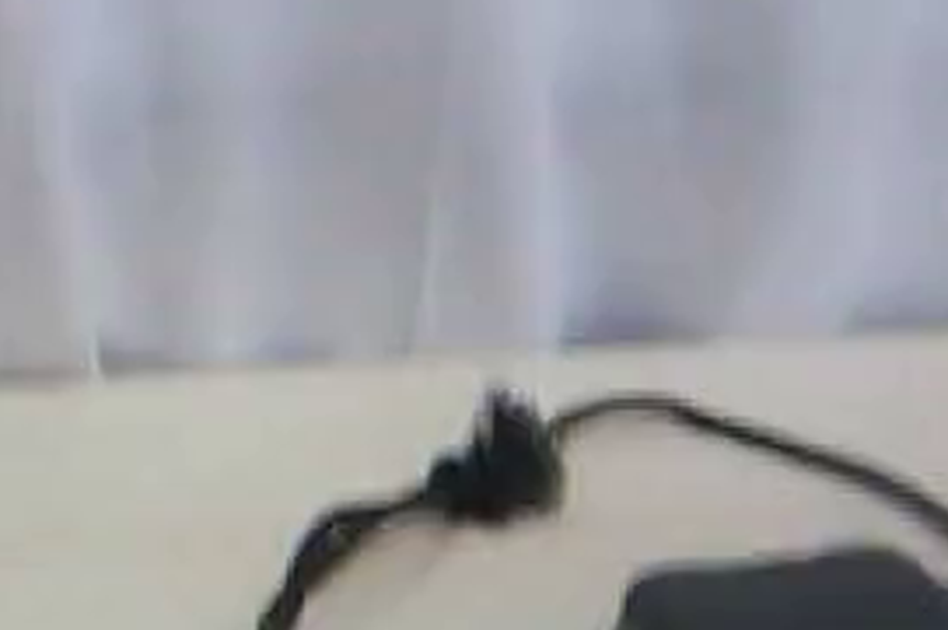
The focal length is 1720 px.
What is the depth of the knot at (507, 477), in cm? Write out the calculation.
True size ≈ 3.5 cm
Edge pixels: (467, 445), (546, 508)
Size in pixels = √((546 - 467)² + (508 - 445)²) = 101 px
Depth = focal length · true size / size in pixels = 1720 · 3.5 / 101 = 59.6 cm
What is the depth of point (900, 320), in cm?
74.8
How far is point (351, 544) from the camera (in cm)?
57.0
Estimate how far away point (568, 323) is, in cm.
72.1
